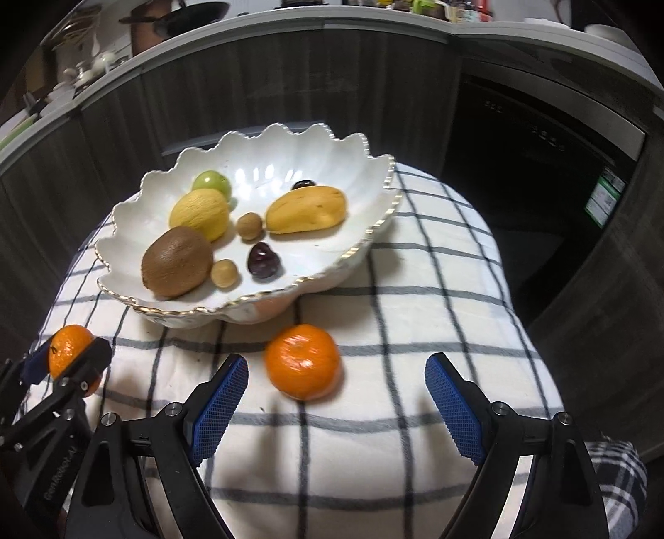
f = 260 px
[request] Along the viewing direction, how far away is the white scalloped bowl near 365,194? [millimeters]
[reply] That's 227mm.
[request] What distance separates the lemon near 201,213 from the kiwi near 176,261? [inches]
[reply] About 2in, straight-line.
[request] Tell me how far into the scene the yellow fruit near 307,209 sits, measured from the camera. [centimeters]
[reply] I'd say 21cm.
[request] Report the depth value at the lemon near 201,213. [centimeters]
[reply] Maybe 20cm.
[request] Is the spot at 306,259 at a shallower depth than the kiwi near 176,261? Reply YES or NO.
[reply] NO
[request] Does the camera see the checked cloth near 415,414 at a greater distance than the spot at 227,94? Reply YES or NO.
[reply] NO
